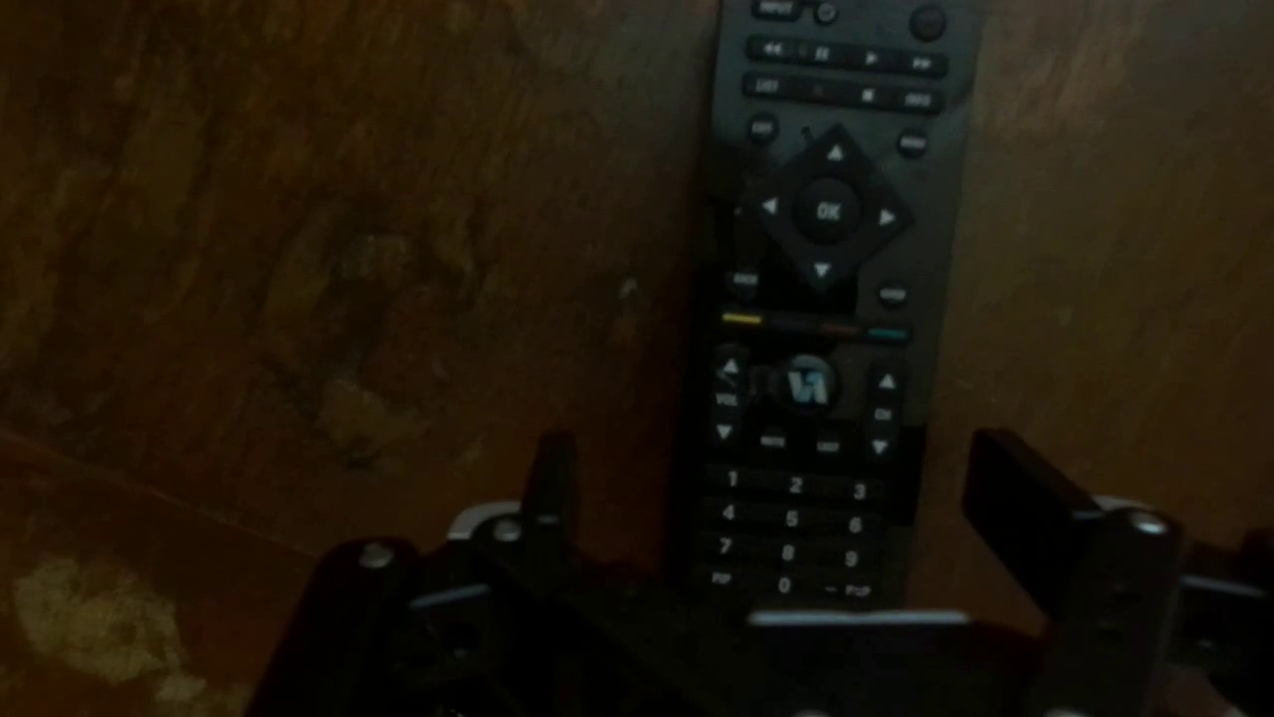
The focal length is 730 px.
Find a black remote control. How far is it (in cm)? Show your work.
Location: (842, 91)
Edge pixels: (697, 283), (942, 310)
Size in the image = sqrt((942 - 697)^2 + (310 - 283)^2) = 246 px
Physical size ≈ 5.2 cm
Depth = focal length * physical size / size in the image = 730 * 5.2 / 246 = 15.4 cm
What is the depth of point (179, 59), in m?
0.179
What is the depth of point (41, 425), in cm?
18.7
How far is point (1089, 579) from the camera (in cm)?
9.5
